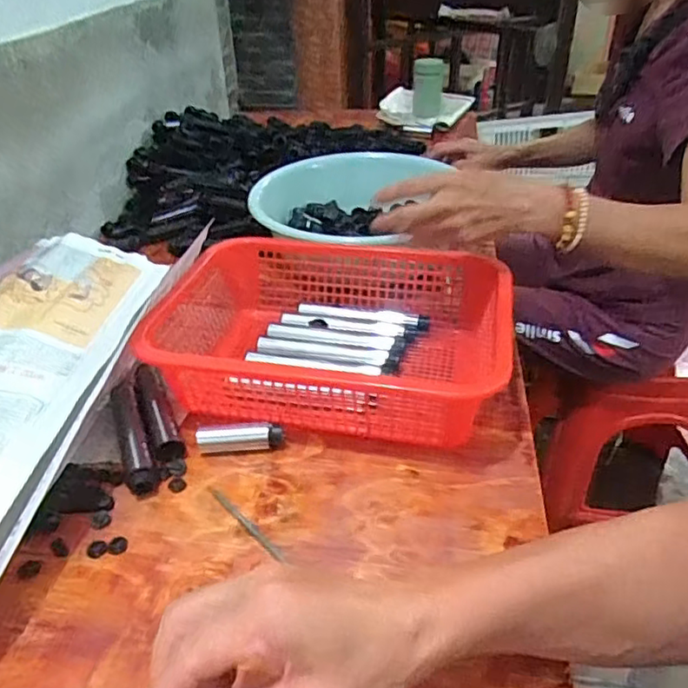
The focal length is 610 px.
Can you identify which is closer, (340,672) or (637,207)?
(340,672)

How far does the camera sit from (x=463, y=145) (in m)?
0.984

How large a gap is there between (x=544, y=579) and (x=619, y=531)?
6.3 centimetres

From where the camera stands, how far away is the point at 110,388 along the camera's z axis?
595 mm

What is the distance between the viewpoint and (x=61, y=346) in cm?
58.4

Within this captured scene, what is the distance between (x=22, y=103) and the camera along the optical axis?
2.461 feet

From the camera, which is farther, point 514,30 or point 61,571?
point 514,30

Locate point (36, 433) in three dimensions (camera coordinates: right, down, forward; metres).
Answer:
(-0.249, 0.073, 0.492)

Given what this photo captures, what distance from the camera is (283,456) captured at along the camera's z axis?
54.6cm

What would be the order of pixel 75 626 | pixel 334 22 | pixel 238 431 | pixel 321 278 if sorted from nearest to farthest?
pixel 75 626 < pixel 238 431 < pixel 321 278 < pixel 334 22

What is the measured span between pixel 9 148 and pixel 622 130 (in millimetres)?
754

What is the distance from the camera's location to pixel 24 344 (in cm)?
56.9

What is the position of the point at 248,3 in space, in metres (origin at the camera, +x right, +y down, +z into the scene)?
(-0.290, -1.028, 1.821)

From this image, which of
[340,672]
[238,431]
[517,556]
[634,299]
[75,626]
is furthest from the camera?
[634,299]

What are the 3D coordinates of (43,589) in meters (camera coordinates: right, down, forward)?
(-0.217, 0.177, 0.442)

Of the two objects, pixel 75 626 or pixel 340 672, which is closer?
pixel 340 672

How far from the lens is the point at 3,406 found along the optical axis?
1.669 ft

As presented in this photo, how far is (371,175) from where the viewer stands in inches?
36.13

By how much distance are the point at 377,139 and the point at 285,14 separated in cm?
105.6

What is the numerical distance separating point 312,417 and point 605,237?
32.7cm

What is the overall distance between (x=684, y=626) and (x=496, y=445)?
0.217m

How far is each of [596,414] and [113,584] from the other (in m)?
0.832

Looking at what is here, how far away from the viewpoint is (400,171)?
910 millimetres
